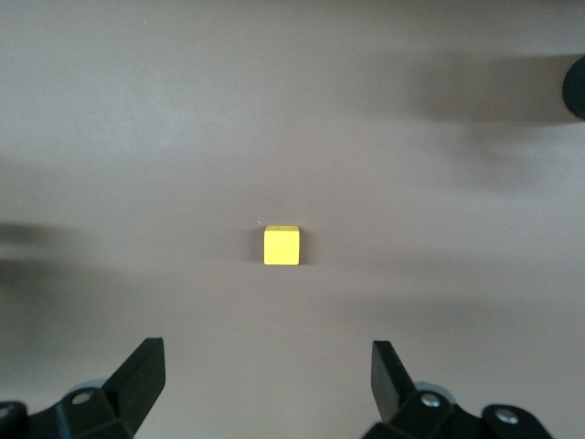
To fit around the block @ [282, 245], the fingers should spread 5.2 cm.
